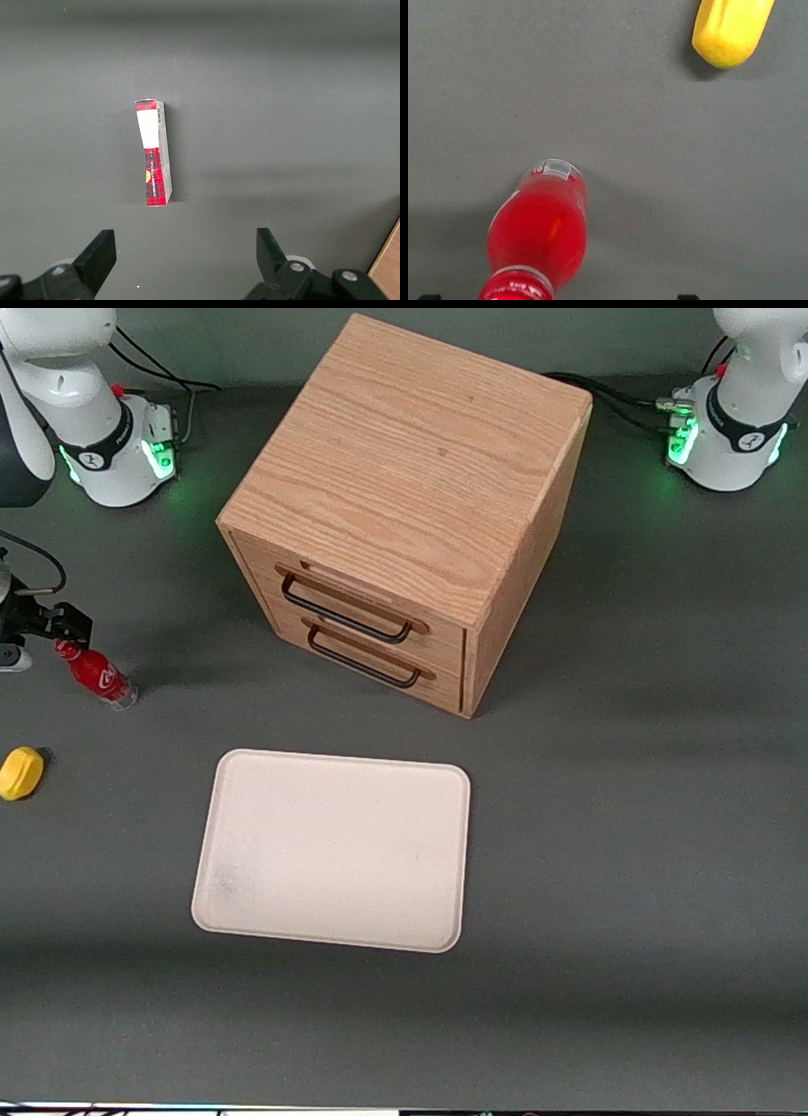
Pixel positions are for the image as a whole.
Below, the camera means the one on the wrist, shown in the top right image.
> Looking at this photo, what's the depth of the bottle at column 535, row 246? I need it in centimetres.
About 16.7 cm.
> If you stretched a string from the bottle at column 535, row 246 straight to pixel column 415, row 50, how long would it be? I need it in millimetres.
201 mm or so.
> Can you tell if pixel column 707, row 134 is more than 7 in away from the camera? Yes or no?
yes
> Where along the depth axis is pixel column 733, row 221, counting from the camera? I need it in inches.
Depth: 12.8 in.
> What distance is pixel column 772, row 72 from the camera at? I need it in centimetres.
Pixel column 772, row 72 sits about 31.0 cm away.
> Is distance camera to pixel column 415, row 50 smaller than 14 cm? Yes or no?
no
